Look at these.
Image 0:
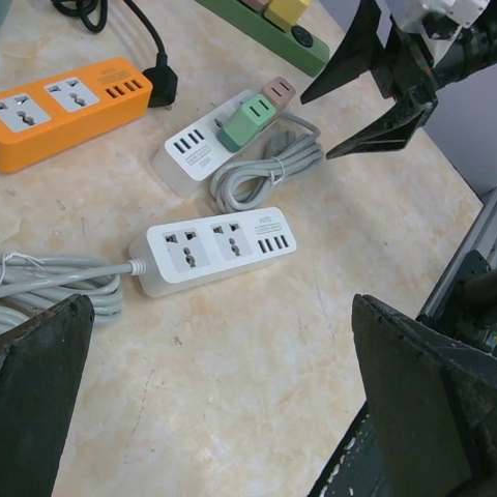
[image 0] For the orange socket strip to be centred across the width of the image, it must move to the right.
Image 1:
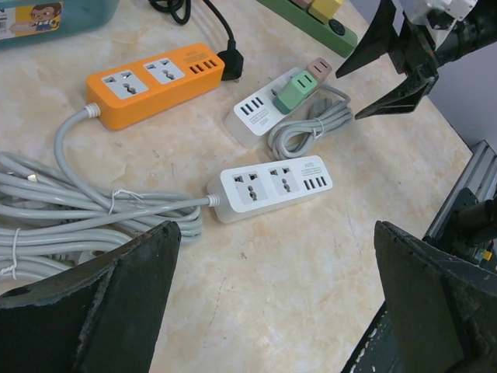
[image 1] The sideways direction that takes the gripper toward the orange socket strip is left.
